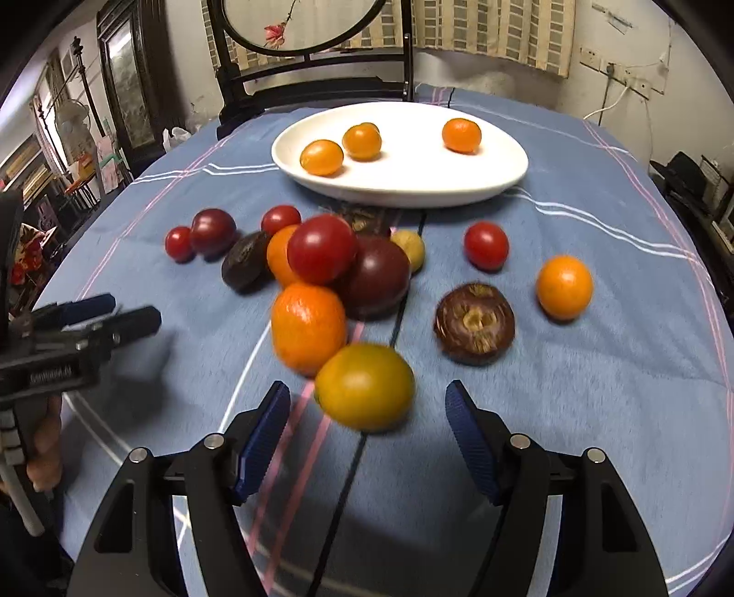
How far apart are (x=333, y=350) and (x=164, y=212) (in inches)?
11.86

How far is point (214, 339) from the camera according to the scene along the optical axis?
0.16m

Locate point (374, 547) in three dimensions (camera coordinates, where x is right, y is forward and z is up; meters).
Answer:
(0.002, 0.090, -0.101)

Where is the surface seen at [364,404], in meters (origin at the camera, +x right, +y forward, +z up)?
(-0.002, 0.101, -0.034)

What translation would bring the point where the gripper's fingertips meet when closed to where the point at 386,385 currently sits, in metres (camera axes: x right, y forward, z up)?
(0.005, -0.027, 0.009)

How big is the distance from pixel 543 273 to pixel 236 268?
18.2 cm

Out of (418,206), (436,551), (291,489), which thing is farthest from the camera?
(418,206)

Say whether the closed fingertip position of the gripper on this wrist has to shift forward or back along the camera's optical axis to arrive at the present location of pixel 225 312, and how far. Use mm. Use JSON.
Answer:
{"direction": "forward", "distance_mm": 39}

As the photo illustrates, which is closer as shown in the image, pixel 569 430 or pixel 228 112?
pixel 569 430

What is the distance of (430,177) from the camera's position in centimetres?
23.5

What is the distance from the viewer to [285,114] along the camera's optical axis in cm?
41.1

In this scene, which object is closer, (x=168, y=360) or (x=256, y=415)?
(x=256, y=415)

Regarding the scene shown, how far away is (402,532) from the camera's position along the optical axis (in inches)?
3.71

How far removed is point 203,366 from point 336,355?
3.63 inches

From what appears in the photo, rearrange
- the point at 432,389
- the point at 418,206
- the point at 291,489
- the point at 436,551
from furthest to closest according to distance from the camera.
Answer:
the point at 418,206 → the point at 432,389 → the point at 291,489 → the point at 436,551

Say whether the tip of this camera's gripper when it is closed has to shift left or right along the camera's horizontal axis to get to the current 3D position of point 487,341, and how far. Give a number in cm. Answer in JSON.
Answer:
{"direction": "right", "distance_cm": 5.5}

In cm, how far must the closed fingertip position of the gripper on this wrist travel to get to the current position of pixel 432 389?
3.0

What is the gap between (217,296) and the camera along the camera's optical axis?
6.97 inches

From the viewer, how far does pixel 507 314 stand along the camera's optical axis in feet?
0.42

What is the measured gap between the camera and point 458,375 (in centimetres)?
13.5

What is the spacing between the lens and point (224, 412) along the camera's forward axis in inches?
5.08

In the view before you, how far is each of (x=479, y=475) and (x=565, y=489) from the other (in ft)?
0.10

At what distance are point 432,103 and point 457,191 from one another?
15.36 inches

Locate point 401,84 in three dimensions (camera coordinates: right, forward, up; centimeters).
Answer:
(5.3, 34.1, 36.3)

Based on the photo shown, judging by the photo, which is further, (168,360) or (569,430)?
(168,360)

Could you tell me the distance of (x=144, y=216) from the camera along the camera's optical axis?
0.867ft

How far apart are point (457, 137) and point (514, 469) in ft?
0.98
